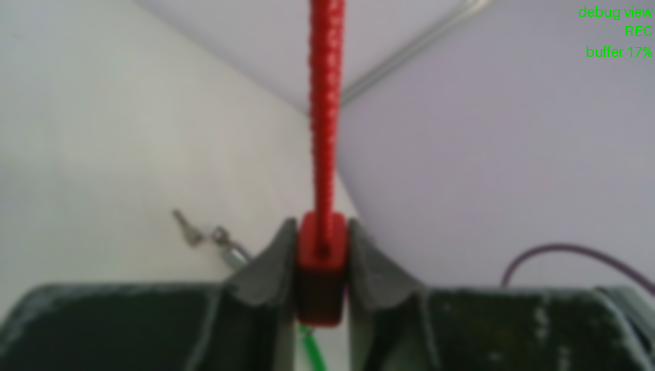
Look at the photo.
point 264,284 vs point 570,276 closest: point 264,284
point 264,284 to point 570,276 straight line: 0.776m
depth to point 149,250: 0.275m
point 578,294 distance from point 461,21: 0.926m
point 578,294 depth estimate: 0.034m
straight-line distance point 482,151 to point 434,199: 0.152m
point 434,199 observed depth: 0.786m
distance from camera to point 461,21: 0.806m
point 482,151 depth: 0.754m
